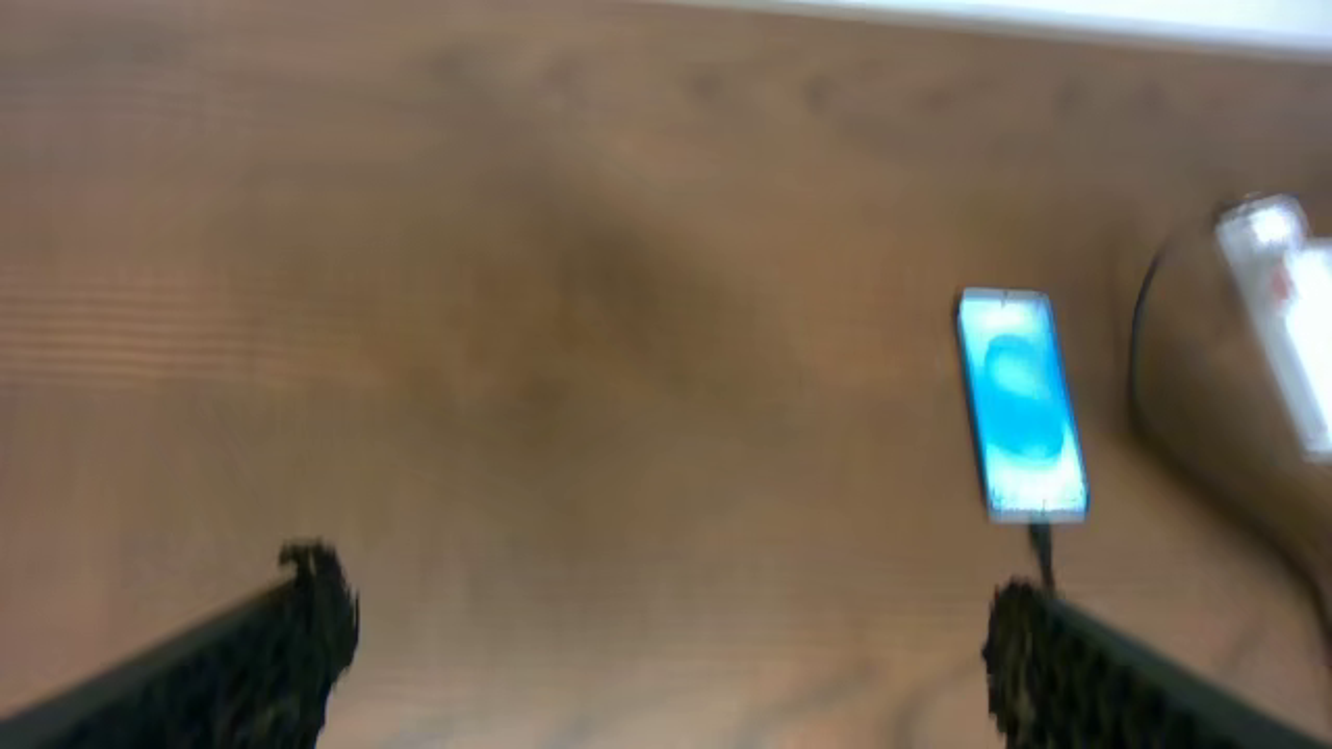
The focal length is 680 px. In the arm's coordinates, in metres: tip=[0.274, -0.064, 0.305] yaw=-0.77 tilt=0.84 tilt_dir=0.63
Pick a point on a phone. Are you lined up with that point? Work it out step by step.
Phone: pixel (1025, 427)
Going straight down, the gripper lands at: (567, 629)
Offset right in the image ≈ 0.308 m
Offset up in the image ≈ 0.134 m
Image right, in the arm's axes = (cos(yaw), sin(yaw)) = (cos(-0.77), sin(-0.77)) = (0.718, -0.696)
Image up, in the arm's axes = (-sin(yaw), cos(yaw)) = (0.696, 0.718)
Move = offset right × image right + offset up × image up = 0.308 × (0.718, -0.696) + 0.134 × (0.696, 0.718) = (0.314, -0.118) m
Target = tip + move = (0.274, -0.064) + (0.314, -0.118) = (0.588, -0.182) m
Distance to move = √(0.314² + (-0.118)²) = 0.335 m
Lined up (within 0.02 m)? 0.335 ≥ 0.02, so no
